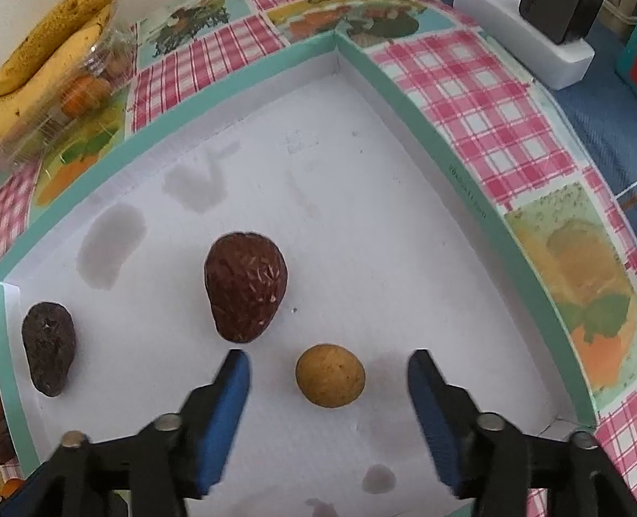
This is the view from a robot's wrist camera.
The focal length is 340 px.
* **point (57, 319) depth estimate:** 14 centimetres
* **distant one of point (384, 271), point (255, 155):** point (255, 155)
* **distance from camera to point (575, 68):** 15 centimetres
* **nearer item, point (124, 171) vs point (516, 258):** point (516, 258)
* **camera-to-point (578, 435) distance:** 6 centimetres
